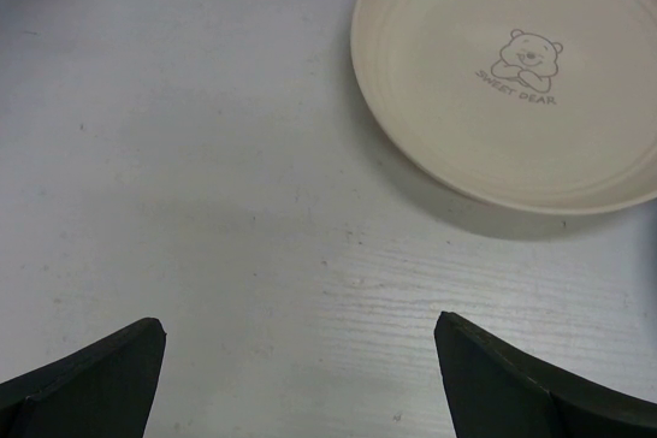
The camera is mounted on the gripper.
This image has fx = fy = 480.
Operator: In the direction the gripper is pointing, would moving 300 mm take the fingertips beyond the round cream plate seen at (x=538, y=89)?
Robot: yes
Operator: Should the robot move its gripper left or right to line up with the bear drawing?
Robot: right
Operator: Express, in the camera's frame, the shift needed to bring the bear drawing seen at (x=527, y=57) to the location of the round cream plate seen at (x=538, y=89): left/right, up/down, forward/back.
Robot: right 3 mm, down 21 mm, back 6 mm
